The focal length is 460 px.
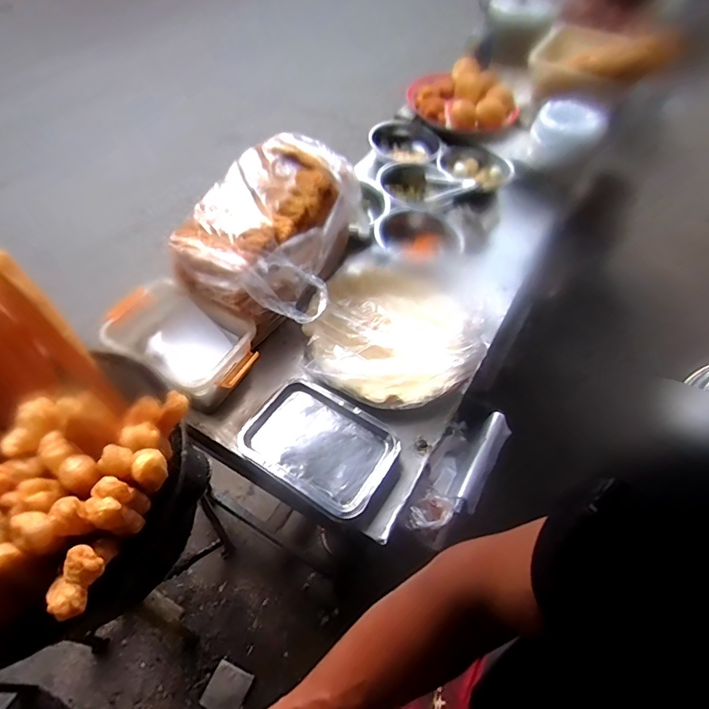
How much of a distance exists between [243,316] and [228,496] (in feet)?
2.304

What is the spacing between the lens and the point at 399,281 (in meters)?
1.088

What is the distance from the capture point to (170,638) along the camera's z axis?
47.63 inches

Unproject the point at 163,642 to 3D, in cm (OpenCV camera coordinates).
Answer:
(-50.3, 76.1, 120.1)

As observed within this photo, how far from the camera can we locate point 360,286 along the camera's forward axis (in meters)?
1.120

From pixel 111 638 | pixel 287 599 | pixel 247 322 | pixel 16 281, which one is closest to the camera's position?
pixel 16 281

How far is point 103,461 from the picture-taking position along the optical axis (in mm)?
476

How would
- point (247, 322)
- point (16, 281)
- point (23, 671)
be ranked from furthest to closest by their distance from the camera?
point (23, 671) > point (247, 322) > point (16, 281)

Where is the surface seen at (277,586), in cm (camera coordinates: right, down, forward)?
(-22.5, 67.4, 132.3)

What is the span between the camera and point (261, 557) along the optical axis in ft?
4.363

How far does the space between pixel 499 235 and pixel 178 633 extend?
134.7 cm

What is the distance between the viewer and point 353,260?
3.538 ft

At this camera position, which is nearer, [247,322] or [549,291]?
[247,322]

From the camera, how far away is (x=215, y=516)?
1322 mm

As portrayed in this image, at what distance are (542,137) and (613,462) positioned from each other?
102.1cm

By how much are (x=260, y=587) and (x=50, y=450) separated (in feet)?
3.355

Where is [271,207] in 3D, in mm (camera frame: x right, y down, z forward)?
(-156, -276, 854)

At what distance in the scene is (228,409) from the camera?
89.0 cm

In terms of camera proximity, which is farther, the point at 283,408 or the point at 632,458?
the point at 632,458

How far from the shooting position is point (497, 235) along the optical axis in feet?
3.801

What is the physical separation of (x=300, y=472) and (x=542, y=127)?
1.249 meters

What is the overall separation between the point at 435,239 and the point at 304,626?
1.130 meters
